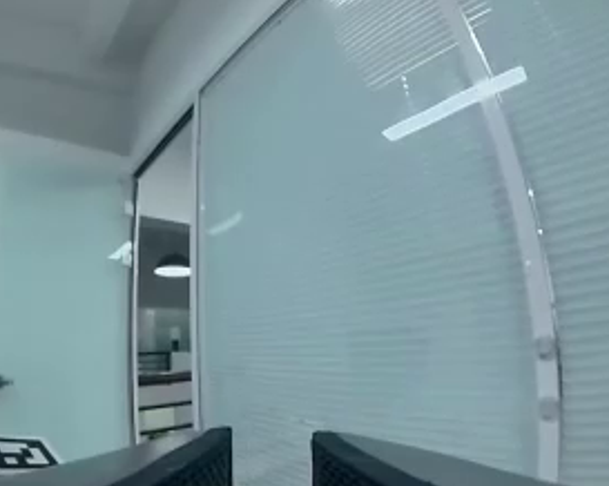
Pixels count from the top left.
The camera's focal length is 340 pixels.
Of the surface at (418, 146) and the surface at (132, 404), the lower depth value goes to the surface at (418, 146).
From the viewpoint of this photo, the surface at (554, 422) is 42 cm away.
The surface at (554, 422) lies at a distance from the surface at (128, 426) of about 207 cm.
